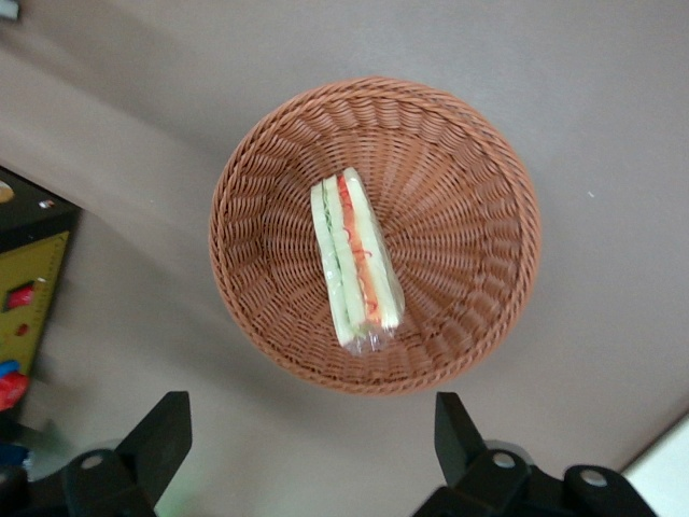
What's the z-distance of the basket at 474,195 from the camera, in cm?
Around 38.9 cm.
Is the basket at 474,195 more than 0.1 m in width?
Yes.
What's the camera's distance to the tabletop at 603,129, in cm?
Around 36.9 cm.
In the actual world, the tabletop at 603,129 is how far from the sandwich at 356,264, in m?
Around 0.254 m.
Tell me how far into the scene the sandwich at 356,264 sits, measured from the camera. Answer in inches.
Around 13.1 in.
